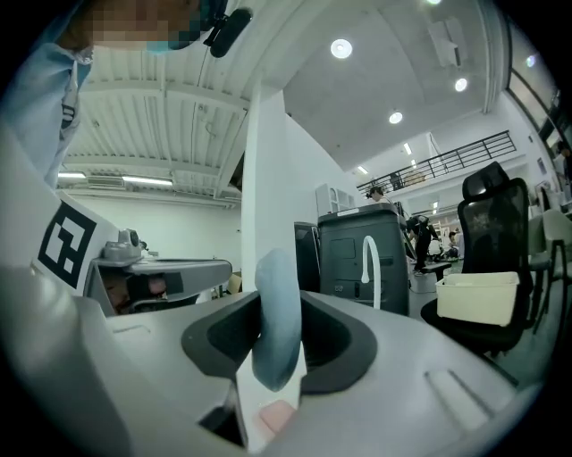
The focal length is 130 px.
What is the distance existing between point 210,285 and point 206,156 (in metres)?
2.91

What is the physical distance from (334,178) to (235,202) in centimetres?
279.6

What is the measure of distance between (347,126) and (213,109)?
15.259 feet

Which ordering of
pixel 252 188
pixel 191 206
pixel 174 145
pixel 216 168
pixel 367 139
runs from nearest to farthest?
1. pixel 252 188
2. pixel 174 145
3. pixel 216 168
4. pixel 191 206
5. pixel 367 139

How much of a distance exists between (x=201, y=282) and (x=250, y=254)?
20.90 inches

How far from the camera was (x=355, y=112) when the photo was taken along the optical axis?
333.0 centimetres

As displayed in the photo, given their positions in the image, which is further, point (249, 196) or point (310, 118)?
point (310, 118)

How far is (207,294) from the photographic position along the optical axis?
905mm

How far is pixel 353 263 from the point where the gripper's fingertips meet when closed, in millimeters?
739

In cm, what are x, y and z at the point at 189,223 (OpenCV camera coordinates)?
(-276.9, -7.6, 352.4)

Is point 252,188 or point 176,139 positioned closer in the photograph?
point 252,188

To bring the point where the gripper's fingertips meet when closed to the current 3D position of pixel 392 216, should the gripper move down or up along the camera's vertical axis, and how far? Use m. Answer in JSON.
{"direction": "up", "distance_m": 0.106}

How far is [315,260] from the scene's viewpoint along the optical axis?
1150 mm

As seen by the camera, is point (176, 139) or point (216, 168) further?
point (216, 168)

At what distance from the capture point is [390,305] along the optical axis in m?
0.54

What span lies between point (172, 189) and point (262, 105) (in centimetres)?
386.8

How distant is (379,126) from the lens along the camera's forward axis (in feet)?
11.60

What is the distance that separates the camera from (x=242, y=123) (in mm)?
1395

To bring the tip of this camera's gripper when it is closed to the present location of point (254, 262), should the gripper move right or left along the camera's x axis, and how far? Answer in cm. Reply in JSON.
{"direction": "left", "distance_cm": 12.4}

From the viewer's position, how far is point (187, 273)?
0.10m

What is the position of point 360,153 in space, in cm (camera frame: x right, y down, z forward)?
(315.6, -299.0, 470.0)

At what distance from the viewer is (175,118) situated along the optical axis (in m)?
1.29

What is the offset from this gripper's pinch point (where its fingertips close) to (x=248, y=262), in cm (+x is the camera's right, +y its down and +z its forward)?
(-17.1, 13.3, 55.4)

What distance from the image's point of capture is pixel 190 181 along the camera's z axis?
9.821ft

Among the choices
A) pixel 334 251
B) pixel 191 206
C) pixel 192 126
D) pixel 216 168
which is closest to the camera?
pixel 334 251

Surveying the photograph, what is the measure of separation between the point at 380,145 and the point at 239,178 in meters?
5.44

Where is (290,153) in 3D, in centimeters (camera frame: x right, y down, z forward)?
(12.8, -120.6, 209.9)
